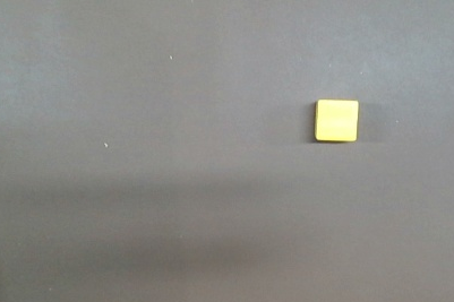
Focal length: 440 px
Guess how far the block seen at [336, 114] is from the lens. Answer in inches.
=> 21.3 in
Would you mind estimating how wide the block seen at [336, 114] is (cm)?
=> 5.0 cm
